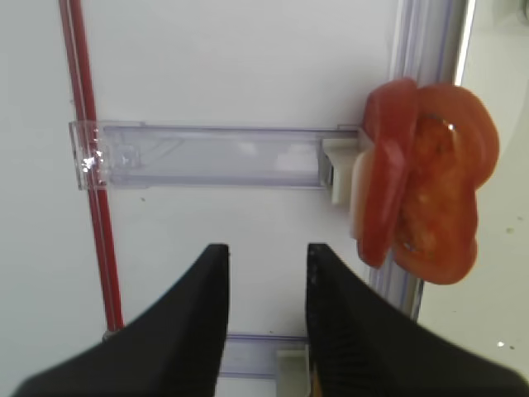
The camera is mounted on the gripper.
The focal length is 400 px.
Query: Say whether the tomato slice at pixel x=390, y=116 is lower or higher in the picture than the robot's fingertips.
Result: Higher
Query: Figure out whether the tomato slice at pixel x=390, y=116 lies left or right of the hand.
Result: right
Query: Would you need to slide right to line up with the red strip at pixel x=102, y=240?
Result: No
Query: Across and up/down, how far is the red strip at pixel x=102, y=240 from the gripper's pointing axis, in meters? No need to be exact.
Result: left: 0.10, down: 0.05
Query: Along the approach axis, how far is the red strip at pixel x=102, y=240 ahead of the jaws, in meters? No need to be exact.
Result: 0.11
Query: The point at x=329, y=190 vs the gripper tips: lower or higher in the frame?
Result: Higher
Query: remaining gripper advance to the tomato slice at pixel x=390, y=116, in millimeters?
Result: 51
